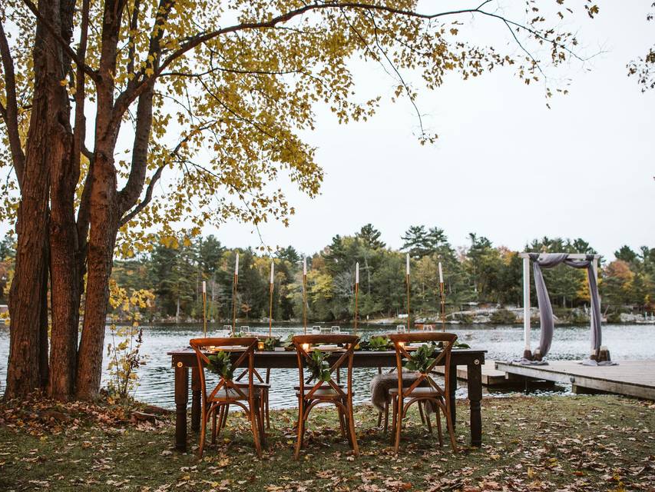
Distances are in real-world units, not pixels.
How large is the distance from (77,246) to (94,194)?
2.21ft

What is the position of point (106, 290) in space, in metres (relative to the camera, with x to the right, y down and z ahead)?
(-2.44, 0.49, 5.78)

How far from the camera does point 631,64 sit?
25.4 feet

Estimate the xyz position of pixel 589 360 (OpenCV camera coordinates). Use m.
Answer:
(5.43, 2.38, 10.92)

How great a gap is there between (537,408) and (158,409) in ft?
14.9

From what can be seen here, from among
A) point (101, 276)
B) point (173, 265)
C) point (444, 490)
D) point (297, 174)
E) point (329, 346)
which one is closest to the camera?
point (444, 490)

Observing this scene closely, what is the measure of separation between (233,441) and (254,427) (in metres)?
0.55

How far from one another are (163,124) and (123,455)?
5385 millimetres

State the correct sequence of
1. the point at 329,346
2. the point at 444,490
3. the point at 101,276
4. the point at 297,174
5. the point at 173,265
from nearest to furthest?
the point at 444,490
the point at 329,346
the point at 101,276
the point at 297,174
the point at 173,265

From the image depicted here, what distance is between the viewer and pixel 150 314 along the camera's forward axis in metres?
44.7

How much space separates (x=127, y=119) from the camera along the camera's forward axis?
8171mm

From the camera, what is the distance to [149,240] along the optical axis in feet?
24.9

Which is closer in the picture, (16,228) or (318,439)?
(318,439)

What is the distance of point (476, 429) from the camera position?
427cm

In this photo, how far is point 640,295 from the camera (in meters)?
50.7

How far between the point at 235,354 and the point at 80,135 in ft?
11.2

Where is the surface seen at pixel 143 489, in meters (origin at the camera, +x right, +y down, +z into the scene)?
(-1.15, 1.51, 3.26)

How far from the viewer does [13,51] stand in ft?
28.3

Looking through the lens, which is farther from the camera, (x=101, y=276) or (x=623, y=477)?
(x=101, y=276)

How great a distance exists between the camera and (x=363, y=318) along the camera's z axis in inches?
1826

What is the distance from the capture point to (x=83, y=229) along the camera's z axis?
242 inches

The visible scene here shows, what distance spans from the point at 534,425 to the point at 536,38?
3.85m

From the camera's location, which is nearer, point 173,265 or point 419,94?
point 419,94
